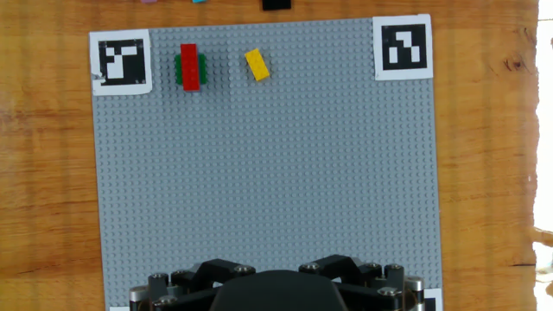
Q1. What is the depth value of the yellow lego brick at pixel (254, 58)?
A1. 42.8 cm.

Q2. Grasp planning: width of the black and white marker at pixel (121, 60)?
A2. 6.6 cm.

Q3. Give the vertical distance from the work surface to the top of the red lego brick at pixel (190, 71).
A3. 3.2 cm.

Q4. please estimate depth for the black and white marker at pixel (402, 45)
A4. 44.0 cm.

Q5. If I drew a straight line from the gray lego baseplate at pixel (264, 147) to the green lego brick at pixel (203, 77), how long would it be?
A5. 10.4 cm.

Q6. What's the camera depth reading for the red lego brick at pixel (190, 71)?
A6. 40.9 cm.

